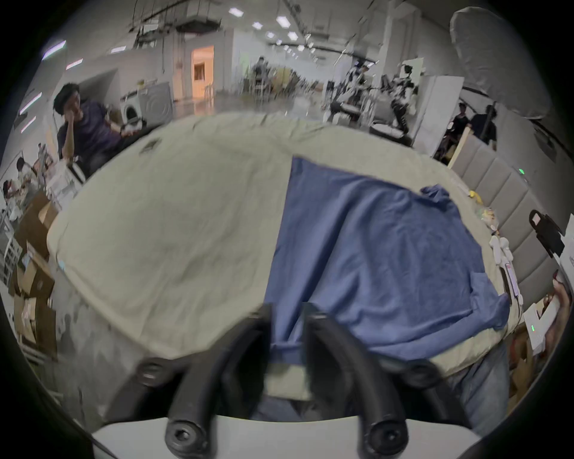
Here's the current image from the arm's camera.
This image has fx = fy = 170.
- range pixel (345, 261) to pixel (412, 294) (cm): 13.9
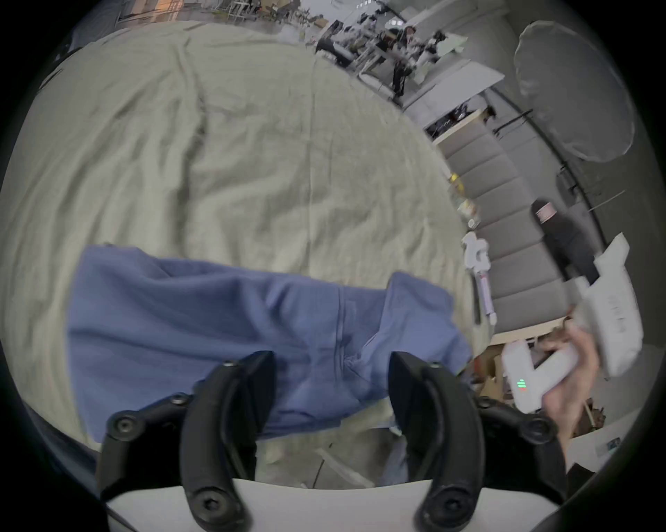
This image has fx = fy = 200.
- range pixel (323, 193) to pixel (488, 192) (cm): 93.1
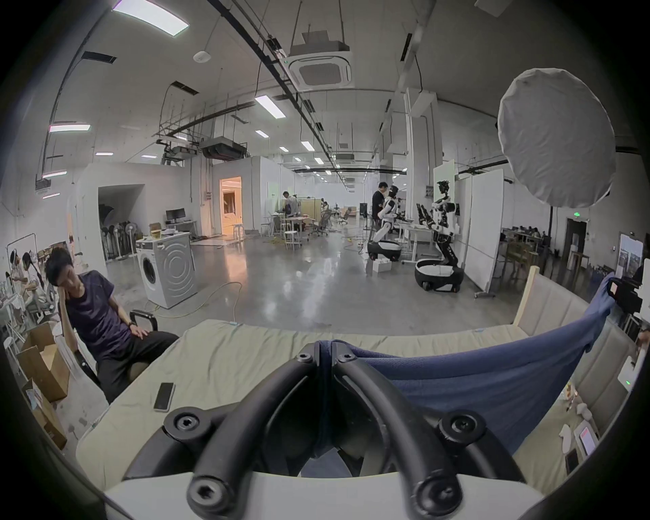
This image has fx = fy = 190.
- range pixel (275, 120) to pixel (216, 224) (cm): 448.1
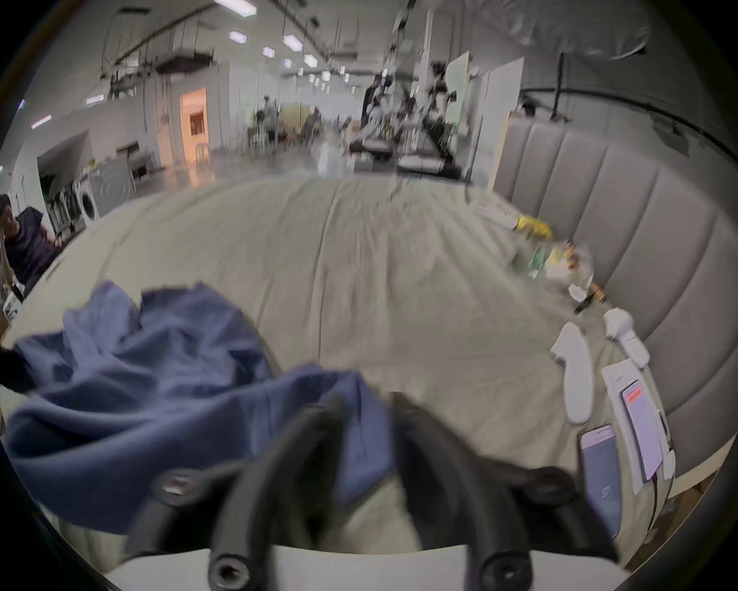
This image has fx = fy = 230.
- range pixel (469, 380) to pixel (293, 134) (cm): 709.4
